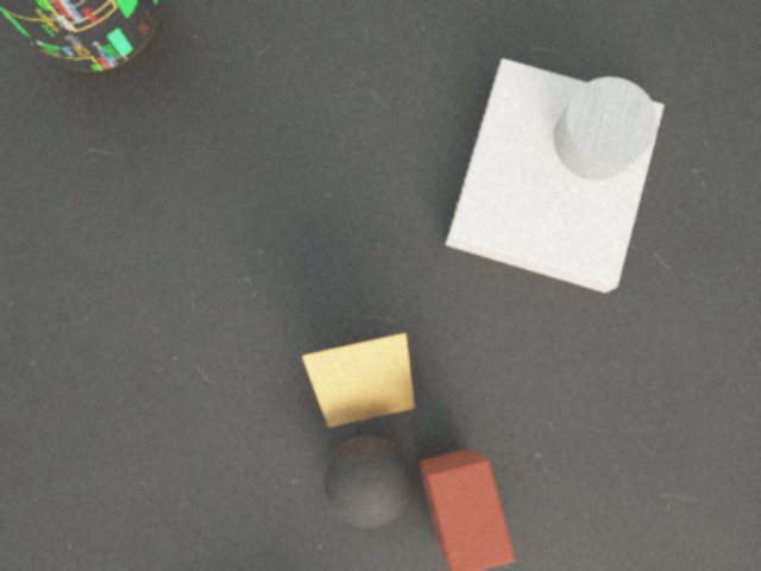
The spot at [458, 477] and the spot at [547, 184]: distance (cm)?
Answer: 15.8
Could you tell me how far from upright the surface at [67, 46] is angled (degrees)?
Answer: 0
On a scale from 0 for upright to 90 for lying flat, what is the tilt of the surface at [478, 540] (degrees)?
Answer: 90
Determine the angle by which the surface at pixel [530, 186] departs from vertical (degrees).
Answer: 90
